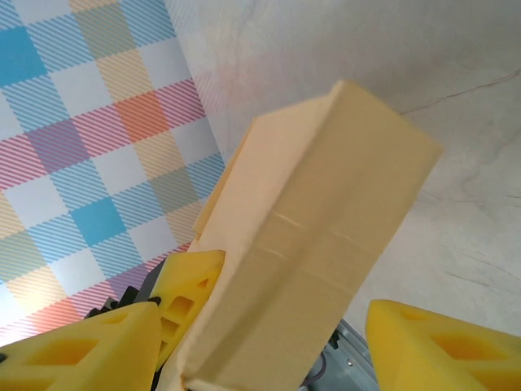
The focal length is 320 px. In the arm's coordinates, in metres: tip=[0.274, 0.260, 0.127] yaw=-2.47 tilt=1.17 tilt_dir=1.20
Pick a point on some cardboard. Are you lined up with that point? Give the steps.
Cardboard: at (324, 179)
Where the gripper would land if it went straight down: (360, 266)
Offset right in the image ~ -0.023 m
Offset up in the image ~ 0.019 m
Image right, in the arm's axes = (cos(yaw), sin(yaw)) = (cos(-2.47), sin(-2.47)) = (-0.783, -0.622)
Image up, in the arm's axes = (-sin(yaw), cos(yaw)) = (0.622, -0.783)
Move = offset right * image right + offset up * image up = -0.023 * (-0.783, -0.622) + 0.019 * (0.622, -0.783) = (0.030, -0.001) m
Target = tip + move = (0.274, 0.260) + (0.030, -0.001) = (0.304, 0.259) m
Length of the move = sqrt(0.030**2 + (-0.001)**2) = 0.030 m
Lined up (within 0.02 m)? 0.030 >= 0.02, so no
